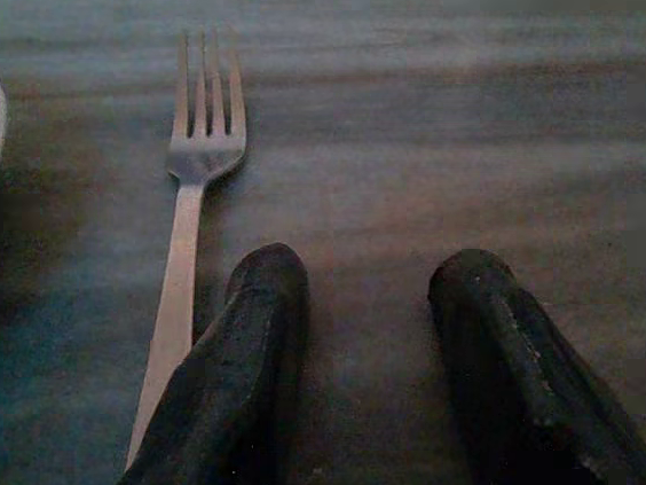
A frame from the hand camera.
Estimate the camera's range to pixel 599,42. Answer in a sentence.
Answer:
The distance between the lens and pixel 599,42 is 16.9 centimetres.
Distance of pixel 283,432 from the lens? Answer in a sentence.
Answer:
The photo places pixel 283,432 at a depth of 7.6 centimetres.
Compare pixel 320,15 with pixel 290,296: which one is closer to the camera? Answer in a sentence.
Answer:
Of pixel 320,15 and pixel 290,296, the shallower in depth is pixel 290,296.
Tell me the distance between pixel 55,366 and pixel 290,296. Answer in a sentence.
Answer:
In the real scene, pixel 55,366 and pixel 290,296 are separated by 5.3 centimetres, point to point.
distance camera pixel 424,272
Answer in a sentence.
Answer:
Relative to the camera, pixel 424,272 sits at a depth of 10.9 centimetres.
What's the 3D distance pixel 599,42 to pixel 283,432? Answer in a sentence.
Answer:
The distance separating pixel 599,42 and pixel 283,432 is roughly 17.8 centimetres.
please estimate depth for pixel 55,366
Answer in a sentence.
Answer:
The range from the camera to pixel 55,366 is 9.8 centimetres.
